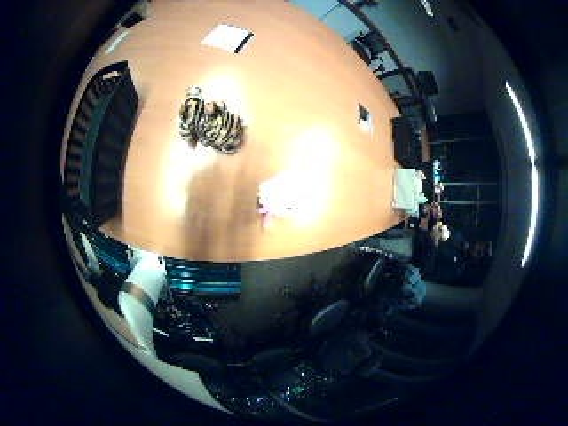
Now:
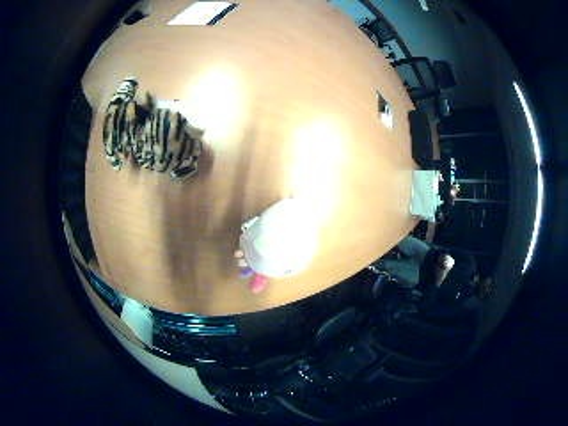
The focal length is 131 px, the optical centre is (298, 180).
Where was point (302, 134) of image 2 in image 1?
[300, 133]
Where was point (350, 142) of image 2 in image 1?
[333, 141]
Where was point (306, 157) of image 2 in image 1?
[302, 147]
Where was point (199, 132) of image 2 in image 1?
[245, 126]
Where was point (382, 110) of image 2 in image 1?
[363, 118]
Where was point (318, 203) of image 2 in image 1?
[309, 178]
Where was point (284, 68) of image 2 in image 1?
[289, 89]
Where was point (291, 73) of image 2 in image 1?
[294, 93]
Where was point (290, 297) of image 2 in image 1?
[289, 252]
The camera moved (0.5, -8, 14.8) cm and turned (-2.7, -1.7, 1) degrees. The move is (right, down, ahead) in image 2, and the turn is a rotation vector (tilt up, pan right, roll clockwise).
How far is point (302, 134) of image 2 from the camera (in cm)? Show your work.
Match in image 1: (300, 133)
Lens distortion: small
Without the rotation = (300, 133) rotated by (2.7, 1.7, -1) degrees = (303, 126)
Disparity in y = 126 - 134 = -8 px, too small to triangulate
Estimated depth ≈ 27.0 cm
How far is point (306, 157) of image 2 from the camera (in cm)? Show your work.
Match in image 1: (302, 147)
Lens distortion: small
Without the rotation = (302, 147) rotated by (2.7, 1.7, -1) degrees = (305, 140)
Disparity in y = 140 - 157 = -17 px
Pixels from centre = 140 - 180 = -40 px
Depth = (focal length × move down - pixels from centre × move ahead) / disparity = (131 × (-8) - (-40) × 14.8) / (-17) = (-1048 - (-592)) / (-17) = -456 / (-17) = 26.8 cm
